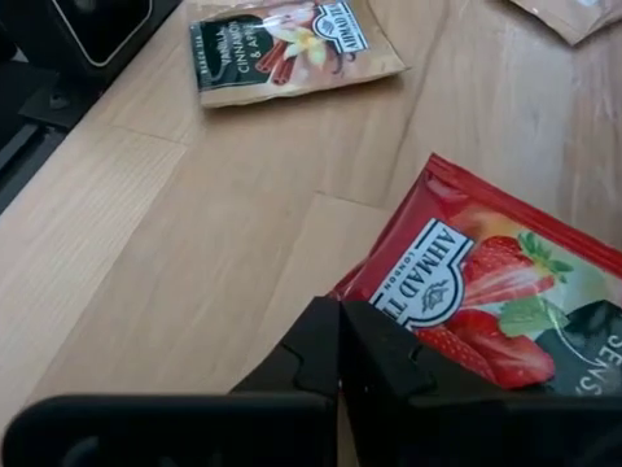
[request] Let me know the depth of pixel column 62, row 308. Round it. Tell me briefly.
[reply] Around 12 cm.
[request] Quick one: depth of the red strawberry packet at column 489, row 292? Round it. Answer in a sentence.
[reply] The depth is 12 cm.
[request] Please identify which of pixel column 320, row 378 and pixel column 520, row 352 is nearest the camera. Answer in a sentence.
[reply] Pretty sure it's pixel column 320, row 378.
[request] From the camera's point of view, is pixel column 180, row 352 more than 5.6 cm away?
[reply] yes
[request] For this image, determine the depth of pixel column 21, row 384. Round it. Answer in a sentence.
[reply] It's roughly 11 cm from the lens.
